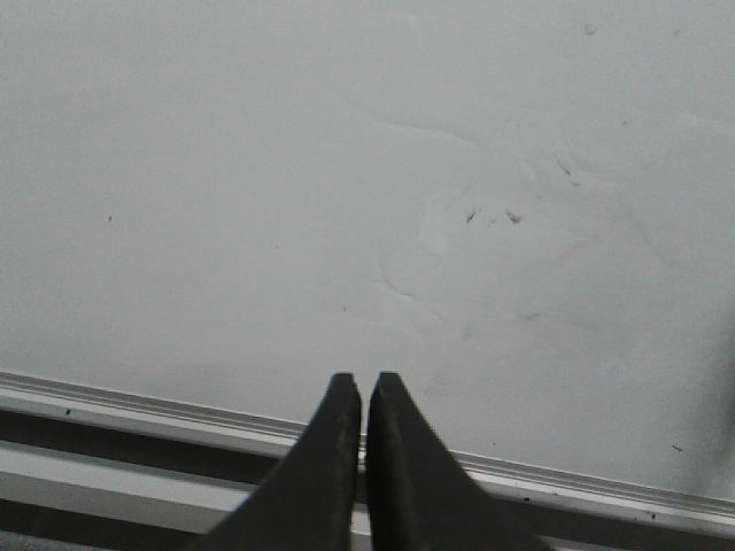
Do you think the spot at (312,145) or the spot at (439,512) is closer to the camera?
The spot at (439,512).
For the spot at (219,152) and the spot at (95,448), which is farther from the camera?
The spot at (95,448).
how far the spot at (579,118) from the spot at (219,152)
14.1 cm.
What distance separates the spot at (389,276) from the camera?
24.3 cm.
